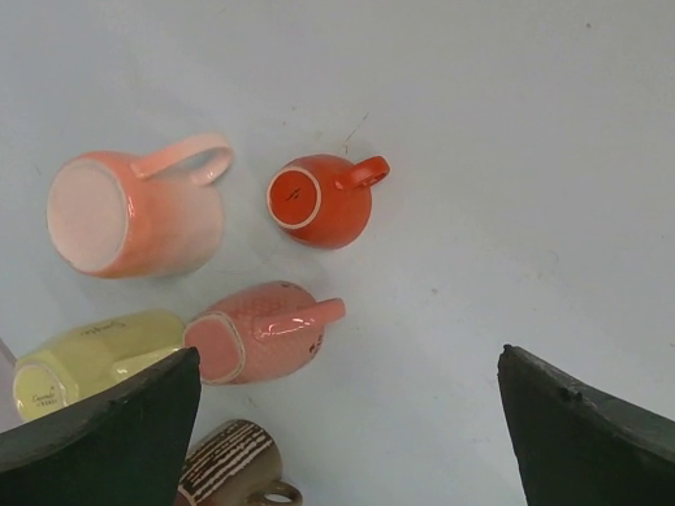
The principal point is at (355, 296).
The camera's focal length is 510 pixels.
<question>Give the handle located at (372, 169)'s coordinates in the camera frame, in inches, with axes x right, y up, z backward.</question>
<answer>0.4, 3.2, -12.6</answer>
